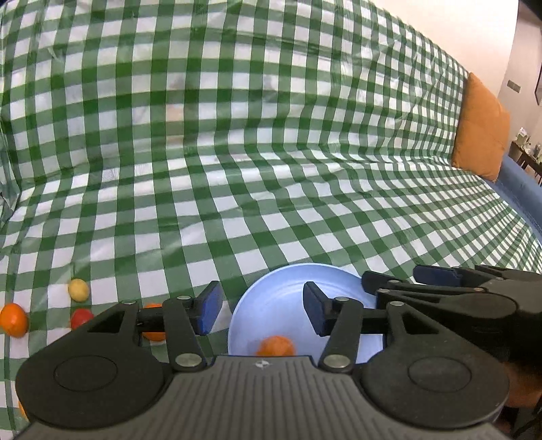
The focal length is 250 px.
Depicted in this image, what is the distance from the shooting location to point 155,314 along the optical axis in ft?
0.285

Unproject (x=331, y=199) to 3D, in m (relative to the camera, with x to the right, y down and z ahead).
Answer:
(0.116, -0.047, 0.433)

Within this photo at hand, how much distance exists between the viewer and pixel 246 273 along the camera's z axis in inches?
11.53

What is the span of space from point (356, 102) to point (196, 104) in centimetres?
37.0

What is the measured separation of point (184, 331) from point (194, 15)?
18.00 inches

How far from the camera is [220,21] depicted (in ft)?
1.053

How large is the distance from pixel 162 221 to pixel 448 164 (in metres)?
1.019

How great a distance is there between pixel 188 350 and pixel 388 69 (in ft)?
2.359

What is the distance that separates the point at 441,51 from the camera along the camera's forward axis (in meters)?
0.546

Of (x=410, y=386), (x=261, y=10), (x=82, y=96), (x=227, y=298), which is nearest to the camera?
(x=410, y=386)

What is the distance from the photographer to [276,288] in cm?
27.5

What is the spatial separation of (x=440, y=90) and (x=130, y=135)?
0.941 meters

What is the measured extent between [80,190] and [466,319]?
48.3 cm

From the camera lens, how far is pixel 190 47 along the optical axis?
12.96 inches

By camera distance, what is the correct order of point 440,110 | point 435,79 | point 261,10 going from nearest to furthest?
point 261,10 → point 435,79 → point 440,110

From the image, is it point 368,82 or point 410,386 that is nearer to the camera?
point 410,386

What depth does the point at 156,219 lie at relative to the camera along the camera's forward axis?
32.2 cm

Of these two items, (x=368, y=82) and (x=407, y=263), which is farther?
(x=368, y=82)

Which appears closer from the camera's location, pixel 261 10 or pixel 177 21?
pixel 177 21

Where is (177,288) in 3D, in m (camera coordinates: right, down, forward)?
(-0.099, 0.070, 0.264)

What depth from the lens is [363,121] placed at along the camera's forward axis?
56.1 cm

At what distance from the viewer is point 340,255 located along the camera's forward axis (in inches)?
13.47

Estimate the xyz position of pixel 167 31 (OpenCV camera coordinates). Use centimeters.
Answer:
(-16.0, -31.6, 29.7)
